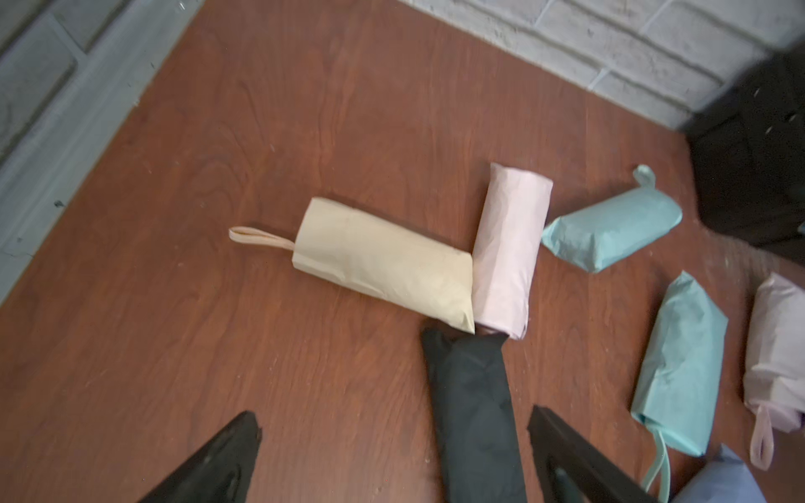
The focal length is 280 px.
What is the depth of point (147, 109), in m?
0.276
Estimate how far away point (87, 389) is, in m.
0.211
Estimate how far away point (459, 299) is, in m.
0.250
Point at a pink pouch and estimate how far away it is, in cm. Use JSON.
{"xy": [518, 194], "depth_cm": 29.2}
